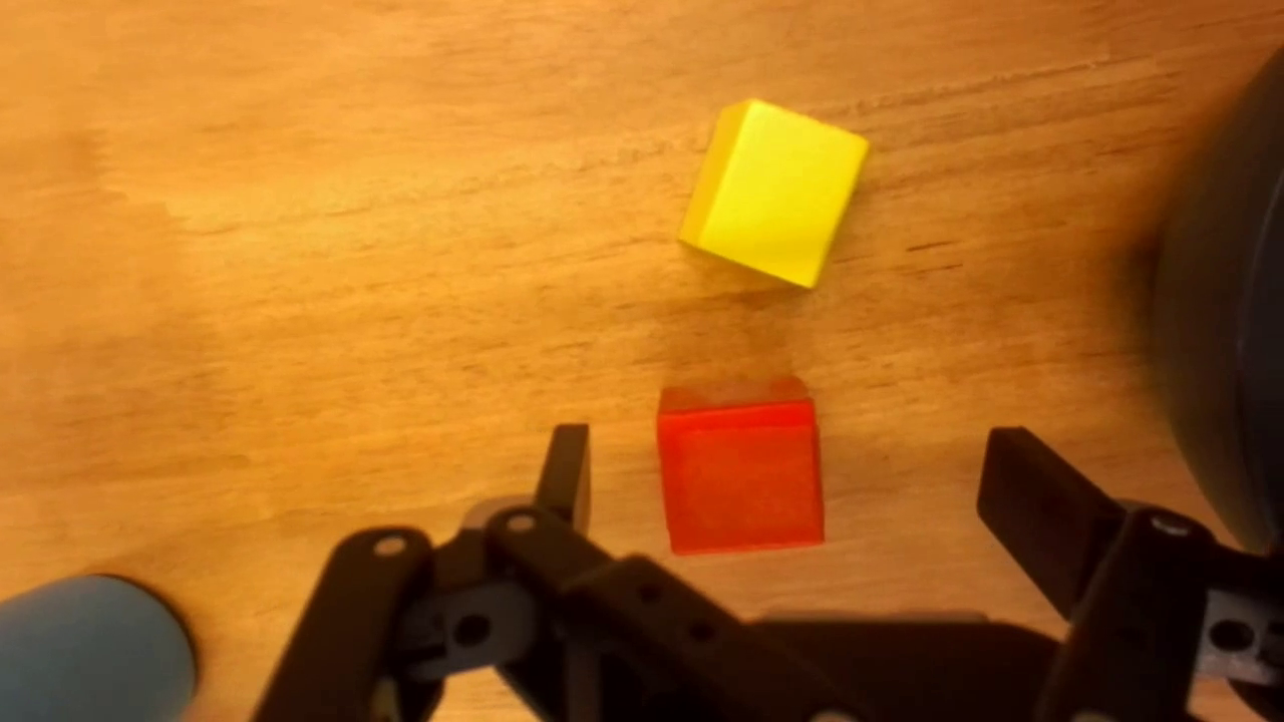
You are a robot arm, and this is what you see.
**In image coordinates, must the orange-red block at x=745, y=481 move up or down to reach the yellow block at x=777, y=196?**
up

**Is a finger opening of 70 mm too small for the orange-red block at x=745, y=481? Yes or no?**
No.

**Considering the gripper fingers open to 10 mm, is the yellow block at x=777, y=196 narrow enough to fit between them? Yes or no?**
No.

